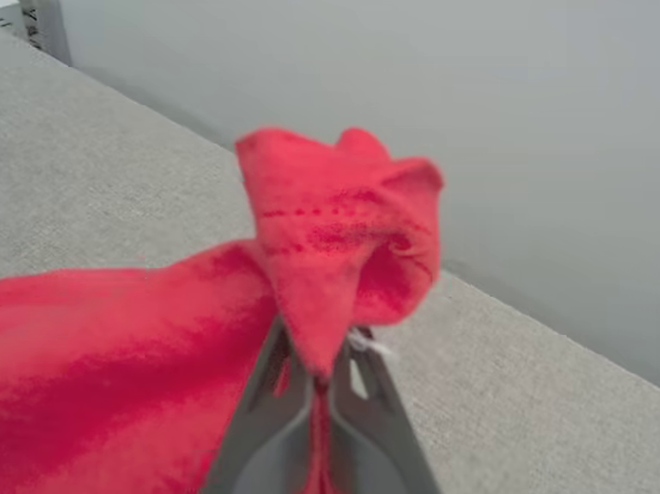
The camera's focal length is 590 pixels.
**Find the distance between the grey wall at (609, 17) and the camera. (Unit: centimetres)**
41.2 centimeters from the camera.

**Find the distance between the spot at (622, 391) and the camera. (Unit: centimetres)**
34.0 centimeters from the camera.

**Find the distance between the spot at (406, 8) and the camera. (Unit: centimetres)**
49.2 centimeters from the camera.

